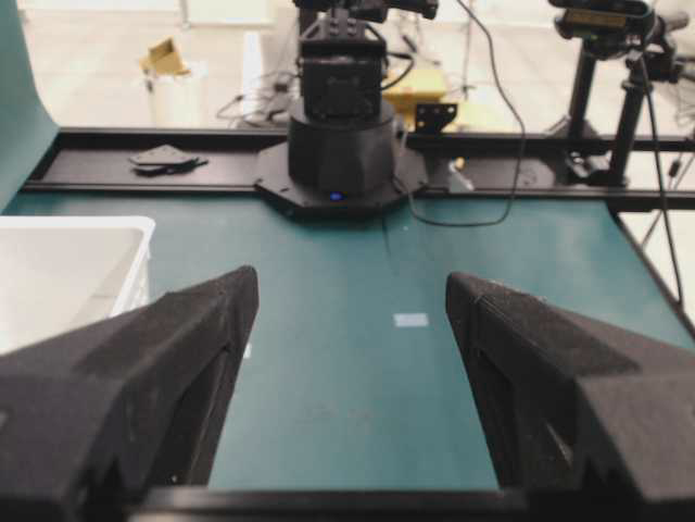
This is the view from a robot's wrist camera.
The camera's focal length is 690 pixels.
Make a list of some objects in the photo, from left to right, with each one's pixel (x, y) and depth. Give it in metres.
white plastic bin: [58, 275], 0.535 m
yellow box: [162, 59], 2.277 m
black metal plate: [165, 154], 0.890 m
white bucket: [179, 101], 2.295 m
black metal plate: [431, 119], 0.944 m

